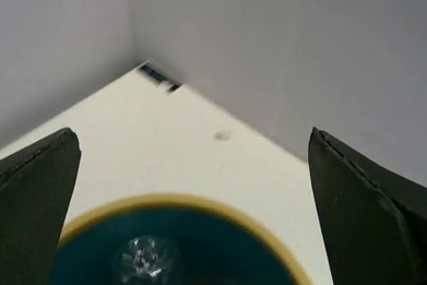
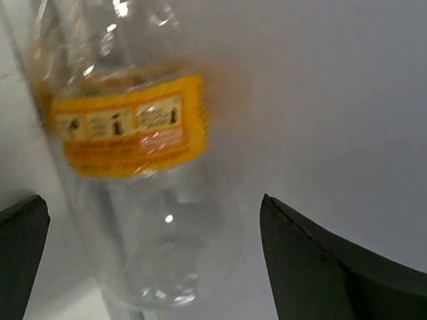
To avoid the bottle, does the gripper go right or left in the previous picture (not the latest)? right
